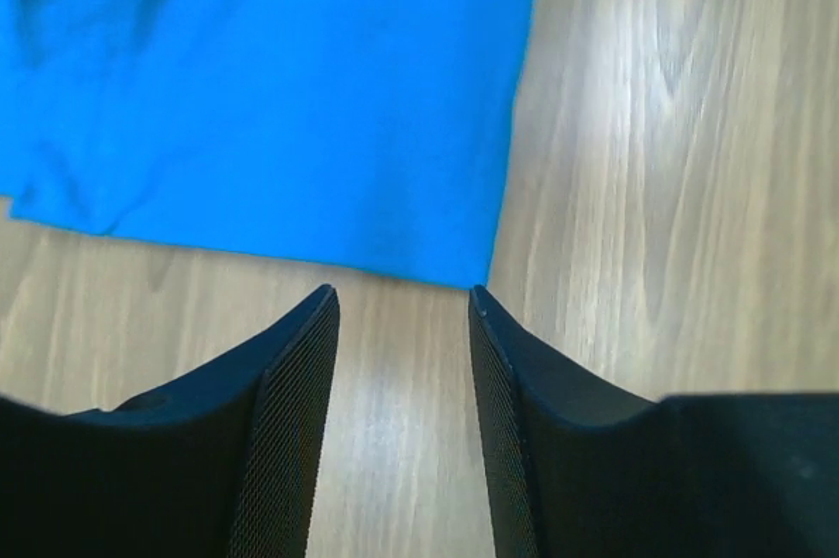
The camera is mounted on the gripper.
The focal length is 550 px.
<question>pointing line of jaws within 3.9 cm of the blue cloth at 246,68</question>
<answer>no</answer>
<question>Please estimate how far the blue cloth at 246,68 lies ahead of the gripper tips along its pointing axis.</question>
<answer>10.8 cm along the approach axis.</answer>
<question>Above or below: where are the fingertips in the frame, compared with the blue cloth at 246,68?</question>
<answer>In the frame, the fingertips are below the blue cloth at 246,68.</answer>
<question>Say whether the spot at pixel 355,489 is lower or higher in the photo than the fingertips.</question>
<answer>The spot at pixel 355,489 is lower in the photo.</answer>
